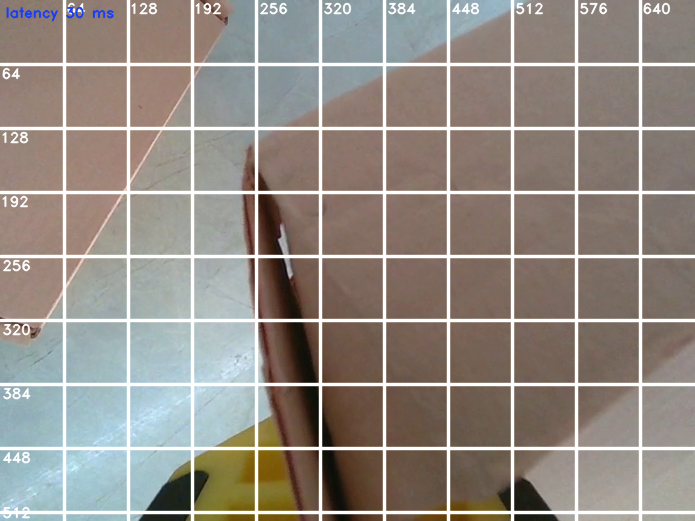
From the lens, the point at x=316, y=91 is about twenty-five centimetres away.
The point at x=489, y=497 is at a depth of five centimetres.
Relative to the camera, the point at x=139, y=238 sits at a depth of twenty-one centimetres.
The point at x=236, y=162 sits twenty-three centimetres from the camera.
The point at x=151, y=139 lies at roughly sixteen centimetres from the camera.
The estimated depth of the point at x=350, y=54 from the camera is twenty-six centimetres.
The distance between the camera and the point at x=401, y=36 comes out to twenty-eight centimetres.
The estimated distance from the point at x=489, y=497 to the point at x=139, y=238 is twenty centimetres.
